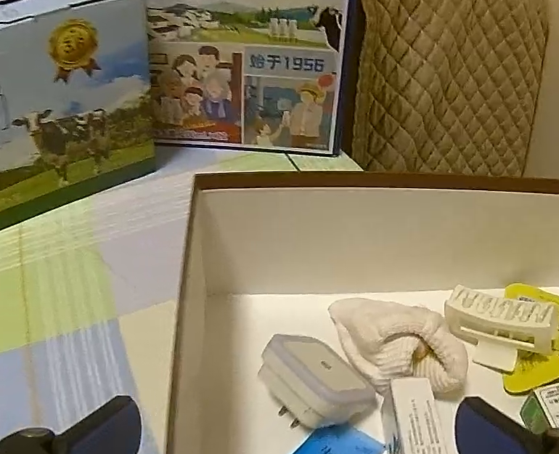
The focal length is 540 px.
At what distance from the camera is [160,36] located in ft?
1.74

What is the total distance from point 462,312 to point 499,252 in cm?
7.4

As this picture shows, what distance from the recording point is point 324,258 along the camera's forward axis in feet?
1.36

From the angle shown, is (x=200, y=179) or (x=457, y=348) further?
(x=200, y=179)

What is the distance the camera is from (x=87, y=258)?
1.529ft

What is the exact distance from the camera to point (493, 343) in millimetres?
382

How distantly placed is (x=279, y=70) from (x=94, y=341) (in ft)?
1.06

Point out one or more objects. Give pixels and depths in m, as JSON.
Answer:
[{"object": "white clip", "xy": [502, 315], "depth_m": 0.366}, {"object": "yellow sachet", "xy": [556, 365], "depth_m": 0.353}, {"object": "white plug adapter", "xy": [313, 380], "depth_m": 0.317}, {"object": "rolled white sock", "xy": [400, 340], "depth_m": 0.346}, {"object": "tall white carton", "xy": [423, 448], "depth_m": 0.291}]

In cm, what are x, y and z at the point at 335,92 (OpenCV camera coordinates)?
(5.7, -14.2, 55.7)

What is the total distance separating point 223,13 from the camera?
51.1cm

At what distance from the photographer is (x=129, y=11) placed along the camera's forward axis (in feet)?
1.48

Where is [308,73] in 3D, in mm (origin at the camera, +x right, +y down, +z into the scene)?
(29, -159, 545)

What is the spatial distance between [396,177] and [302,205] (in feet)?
0.23

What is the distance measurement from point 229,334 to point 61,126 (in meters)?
0.25

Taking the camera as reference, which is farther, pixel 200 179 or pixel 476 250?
pixel 476 250

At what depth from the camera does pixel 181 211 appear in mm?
524

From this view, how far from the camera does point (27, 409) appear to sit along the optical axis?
34.3 cm

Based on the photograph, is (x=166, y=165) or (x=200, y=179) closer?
(x=200, y=179)
